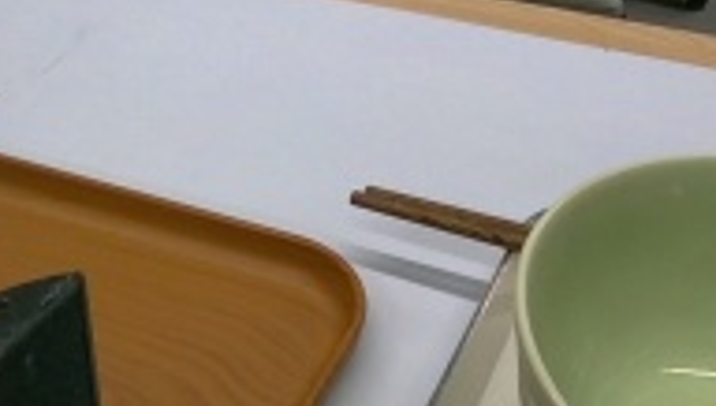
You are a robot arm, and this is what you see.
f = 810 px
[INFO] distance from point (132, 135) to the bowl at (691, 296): 0.224 m
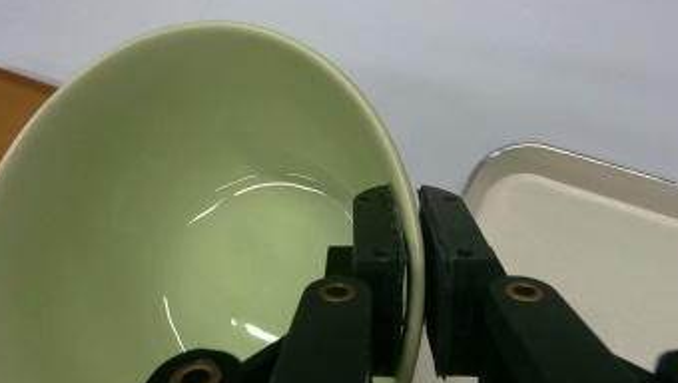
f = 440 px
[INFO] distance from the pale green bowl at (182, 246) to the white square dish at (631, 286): 0.187 m
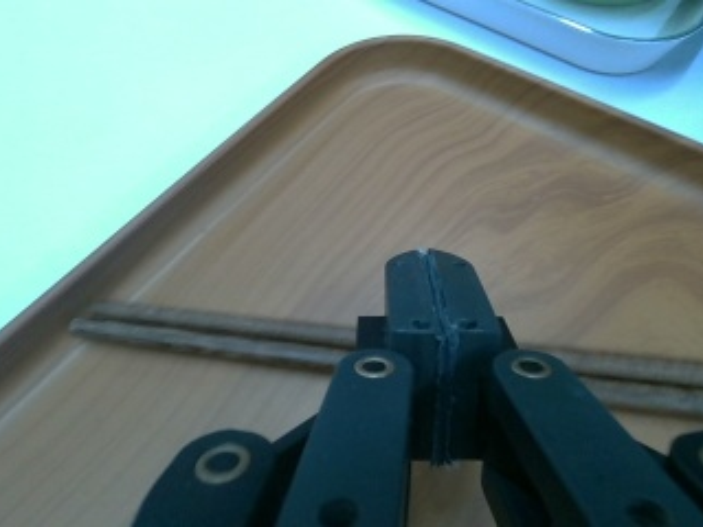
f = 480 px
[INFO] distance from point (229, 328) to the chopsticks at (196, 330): 0.008 m
